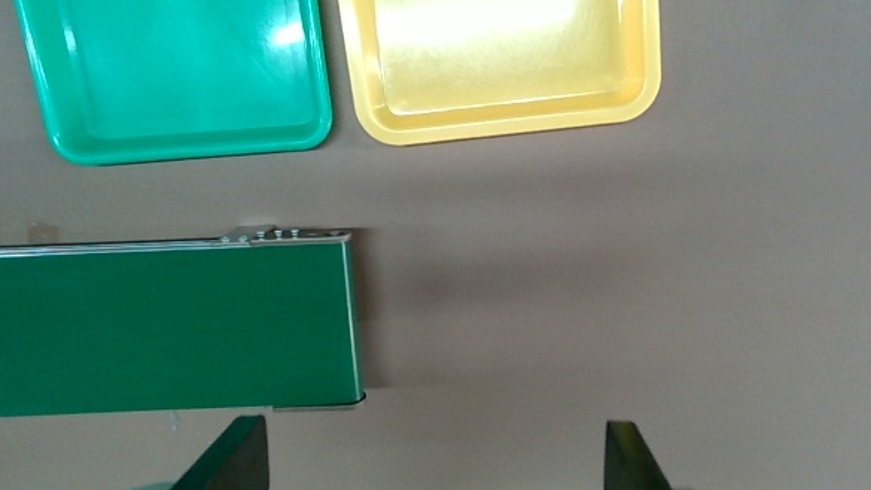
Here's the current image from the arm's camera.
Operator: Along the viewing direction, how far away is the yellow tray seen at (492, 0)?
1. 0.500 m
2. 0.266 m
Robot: 1. 0.500 m
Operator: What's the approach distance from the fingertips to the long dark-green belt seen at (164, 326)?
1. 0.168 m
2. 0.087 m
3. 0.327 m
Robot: 3. 0.327 m
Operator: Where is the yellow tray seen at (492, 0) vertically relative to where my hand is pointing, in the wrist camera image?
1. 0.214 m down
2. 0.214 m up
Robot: 2. 0.214 m up
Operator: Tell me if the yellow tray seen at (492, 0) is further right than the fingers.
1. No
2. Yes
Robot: 2. Yes
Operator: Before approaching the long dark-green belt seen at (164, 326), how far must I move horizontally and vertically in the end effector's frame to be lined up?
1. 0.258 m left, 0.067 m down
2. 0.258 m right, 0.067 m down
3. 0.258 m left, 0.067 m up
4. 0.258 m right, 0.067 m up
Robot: 1. 0.258 m left, 0.067 m down
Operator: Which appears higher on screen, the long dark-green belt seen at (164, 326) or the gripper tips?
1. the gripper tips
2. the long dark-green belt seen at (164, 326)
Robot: 2. the long dark-green belt seen at (164, 326)
